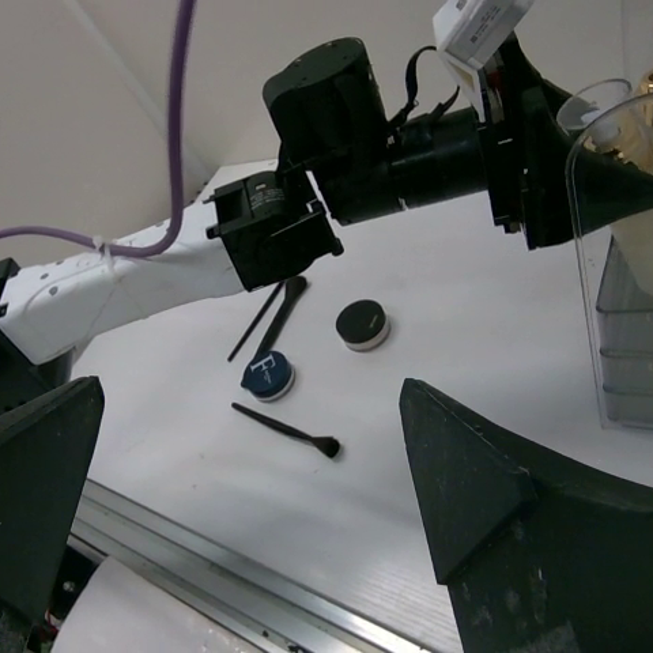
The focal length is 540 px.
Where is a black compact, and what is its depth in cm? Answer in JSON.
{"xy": [362, 324], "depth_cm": 64.8}
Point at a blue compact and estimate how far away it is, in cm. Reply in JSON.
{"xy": [267, 374], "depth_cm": 67.1}
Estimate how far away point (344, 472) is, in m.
0.562
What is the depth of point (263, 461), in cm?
62.0
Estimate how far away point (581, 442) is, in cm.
46.7
